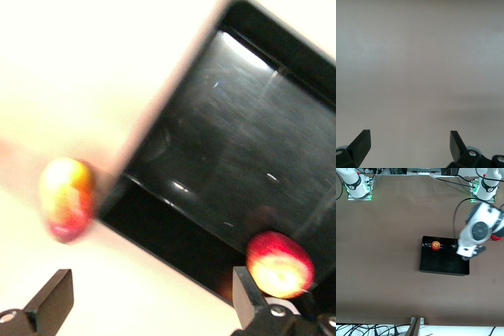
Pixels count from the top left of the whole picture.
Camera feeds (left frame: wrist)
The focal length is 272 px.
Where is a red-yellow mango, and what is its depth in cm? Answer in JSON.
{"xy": [66, 199], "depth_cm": 34.7}
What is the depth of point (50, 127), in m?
0.36
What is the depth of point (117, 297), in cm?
45.0
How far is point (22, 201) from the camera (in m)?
0.41
